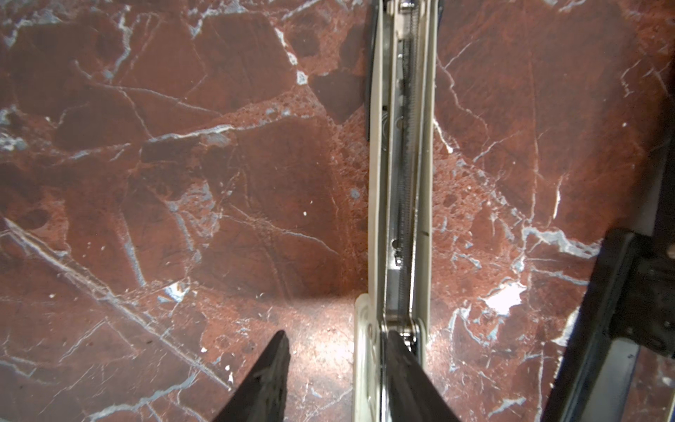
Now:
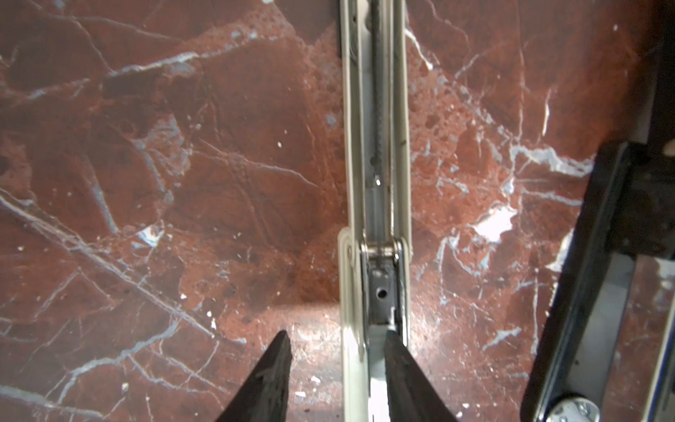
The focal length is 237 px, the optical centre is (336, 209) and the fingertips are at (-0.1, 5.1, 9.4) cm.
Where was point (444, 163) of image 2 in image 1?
[459, 239]
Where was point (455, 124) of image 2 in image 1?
[471, 204]
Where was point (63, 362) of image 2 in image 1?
[83, 406]
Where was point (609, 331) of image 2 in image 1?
[613, 405]
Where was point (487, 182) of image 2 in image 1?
[499, 259]
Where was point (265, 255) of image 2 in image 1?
[284, 316]
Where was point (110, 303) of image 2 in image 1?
[133, 352]
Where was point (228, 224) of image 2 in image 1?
[251, 285]
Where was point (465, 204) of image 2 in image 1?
[477, 278]
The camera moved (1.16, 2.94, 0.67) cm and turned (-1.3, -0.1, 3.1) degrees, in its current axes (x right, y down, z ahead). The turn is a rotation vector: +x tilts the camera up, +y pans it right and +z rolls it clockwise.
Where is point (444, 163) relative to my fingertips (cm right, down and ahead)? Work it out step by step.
In image 1: (459, 239)
Lens distortion: small, but non-square pixels can throw off triangulation
Depth ≈ 11.6 cm
Right of the camera ≈ 5.3 cm
Down from the camera ≈ -2.1 cm
Offset = (right, down, depth) - fingertips = (5.3, -2.1, 11.6) - (-0.1, 5.1, 9.4) = (5.4, -7.2, 2.2) cm
Would closing now pinch that exact spot? no
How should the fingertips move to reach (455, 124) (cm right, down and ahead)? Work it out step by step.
In image 1: (471, 204)
Lens distortion: small
Without the rotation = (471, 204) rotated by (1.3, 0.1, -3.1) degrees = (471, 191)
Parallax in y = 191 - 124 = 67 px
Pixels from centre = 191 - 209 = -18 px
Depth = (focal length · move down - pixels from centre · move ahead) / parallax = (237 · 2.94 - (-18) · 0.67) / 67 = (696.78 - (-12.06)) / 67 = 708.84 / 67 = 10.6 cm
Right of the camera ≈ 5.3 cm
Down from the camera ≈ -3.6 cm
Offset = (right, down, depth) - fingertips = (5.3, -3.6, 10.6) - (-0.1, 5.1, 9.4) = (5.4, -8.7, 1.2) cm
Would closing now pinch that exact spot? no
